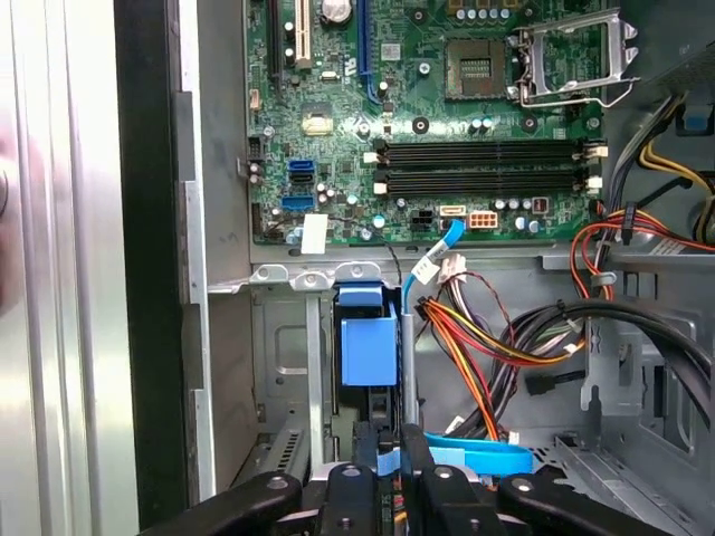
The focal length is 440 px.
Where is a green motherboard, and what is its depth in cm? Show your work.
Pixel: (388, 125)
Edge pixels: (248, 121), (601, 121)
Apparent span = 601 - 248 = 353 px
True span: about 24.1 cm
Depth = focal length * true span / apparent span = 440 * 24.1 / 353 = 30.0 cm
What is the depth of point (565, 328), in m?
0.29
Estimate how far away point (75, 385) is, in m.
0.33
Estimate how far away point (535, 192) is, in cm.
29.7
